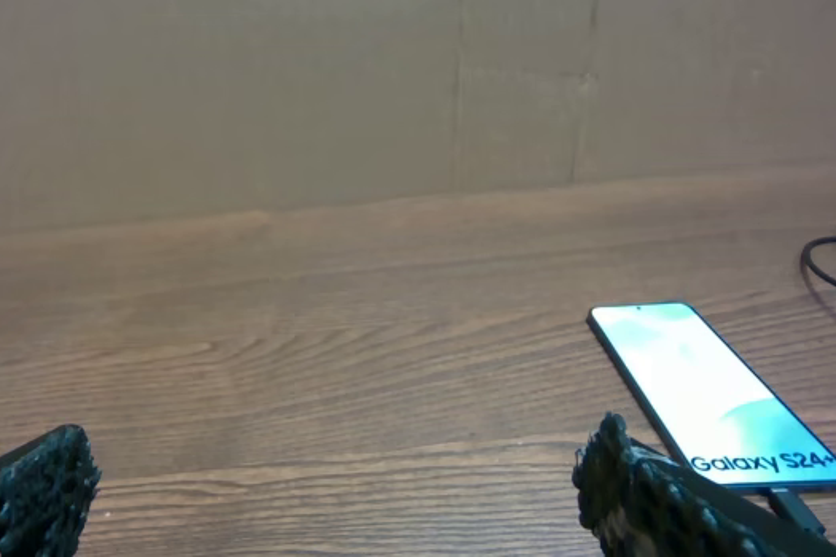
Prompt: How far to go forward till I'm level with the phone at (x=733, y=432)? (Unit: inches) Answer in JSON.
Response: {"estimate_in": 5.7}

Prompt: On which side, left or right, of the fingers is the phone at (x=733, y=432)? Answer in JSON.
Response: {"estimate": "right"}

